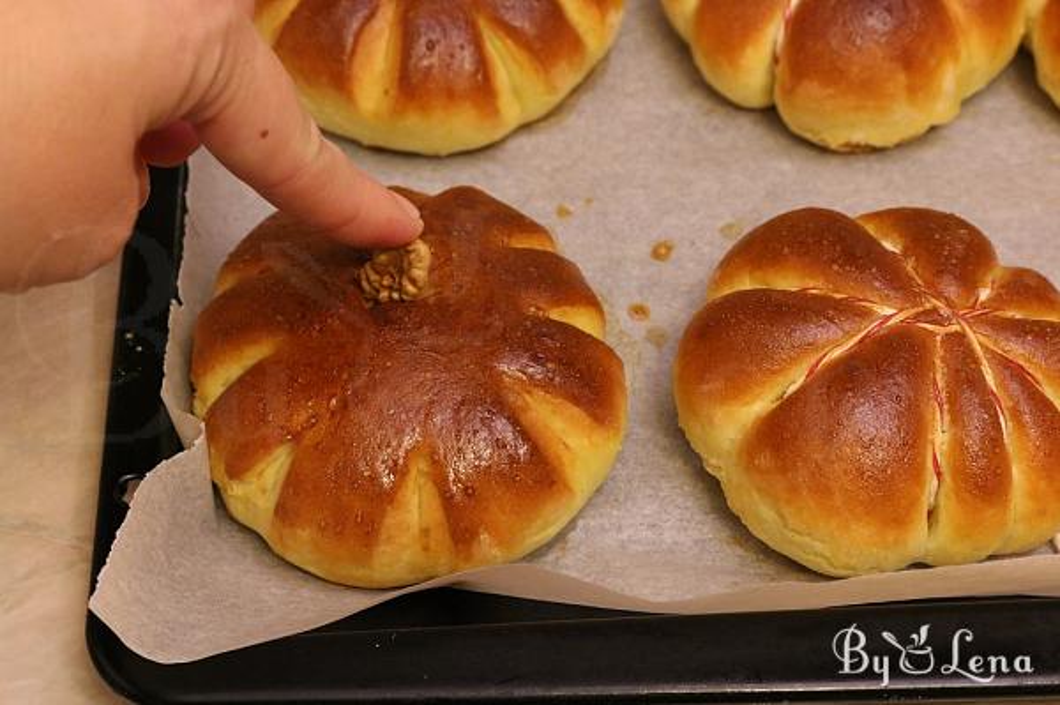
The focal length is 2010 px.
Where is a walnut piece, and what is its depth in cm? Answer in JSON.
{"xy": [396, 272], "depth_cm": 52.7}
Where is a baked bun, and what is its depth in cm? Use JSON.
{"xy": [407, 393], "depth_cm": 51.9}
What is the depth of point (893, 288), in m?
0.540
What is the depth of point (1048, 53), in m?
0.628
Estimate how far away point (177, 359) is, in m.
0.552
